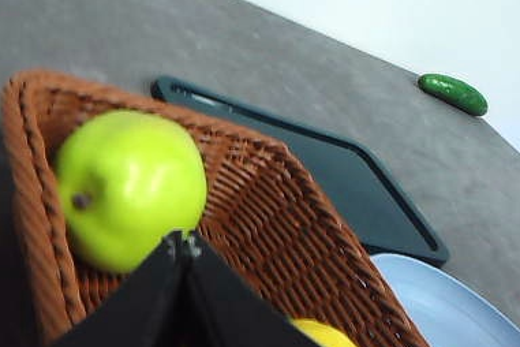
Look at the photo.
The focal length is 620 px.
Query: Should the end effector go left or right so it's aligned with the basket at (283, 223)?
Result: right
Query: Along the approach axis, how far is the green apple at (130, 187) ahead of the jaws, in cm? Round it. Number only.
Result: 11
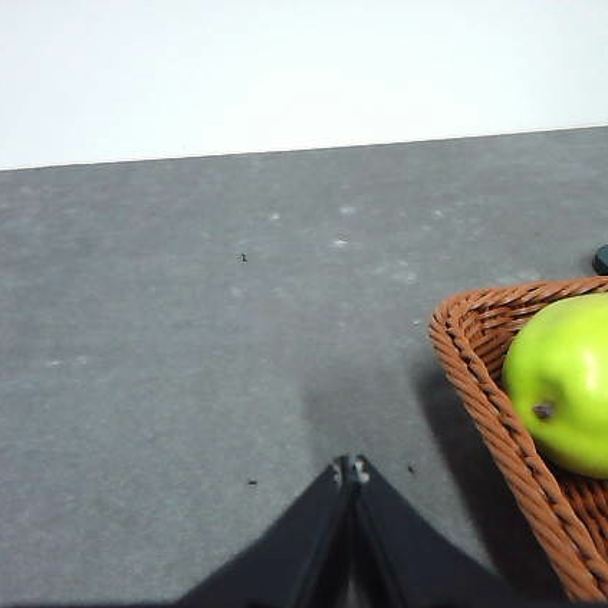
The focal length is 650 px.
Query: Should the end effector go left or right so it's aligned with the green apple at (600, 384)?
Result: right
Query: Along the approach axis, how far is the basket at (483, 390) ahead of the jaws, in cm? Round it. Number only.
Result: 11
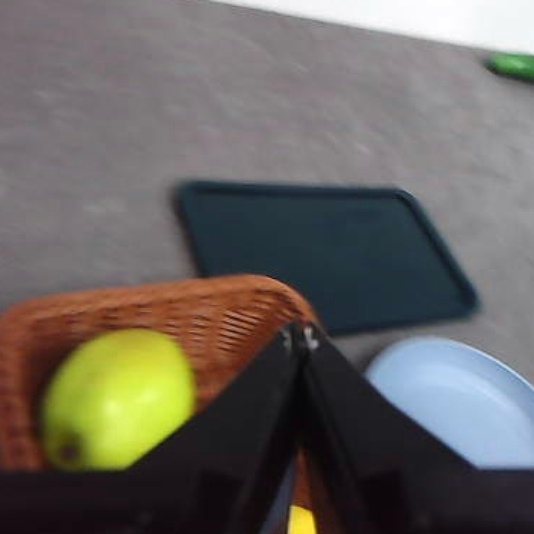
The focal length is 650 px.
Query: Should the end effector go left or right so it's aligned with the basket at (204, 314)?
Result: left
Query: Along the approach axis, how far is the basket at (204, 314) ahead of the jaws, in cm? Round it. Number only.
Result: 25
